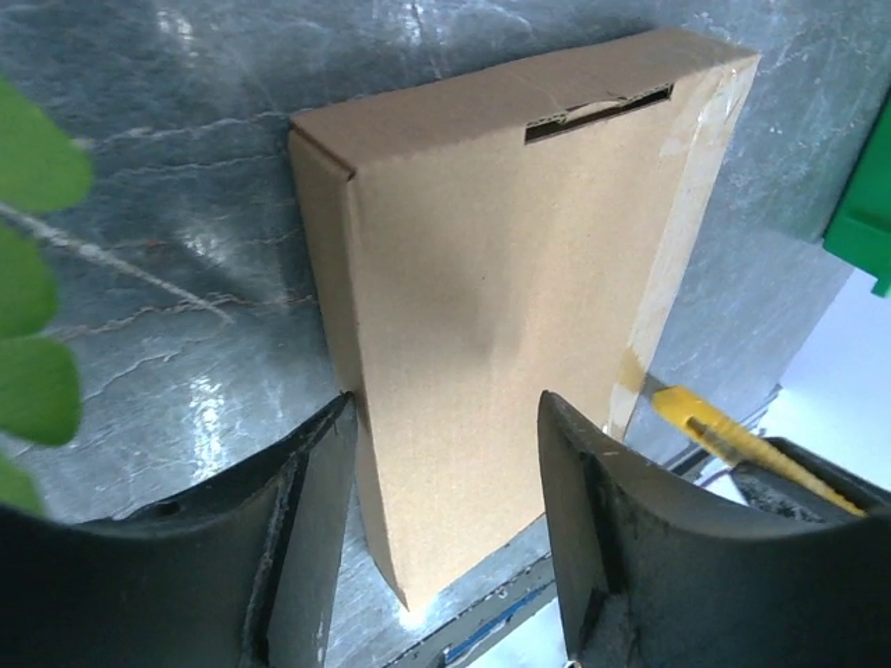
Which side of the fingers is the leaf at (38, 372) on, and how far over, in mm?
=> 83 left
